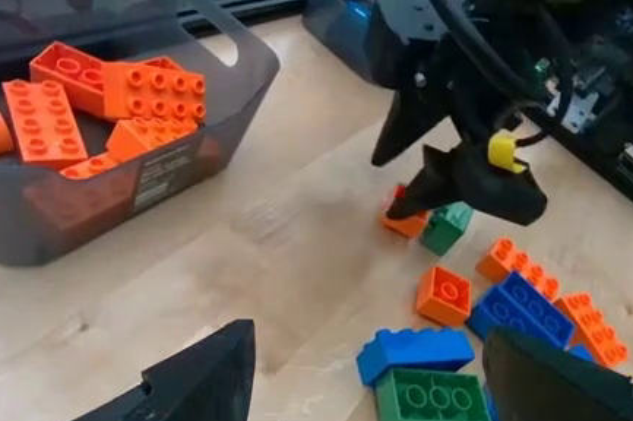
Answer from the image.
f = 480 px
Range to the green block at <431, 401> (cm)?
~27.2 centimeters

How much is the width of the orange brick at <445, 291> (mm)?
~37 millimeters

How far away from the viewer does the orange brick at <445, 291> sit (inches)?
~13.3 inches

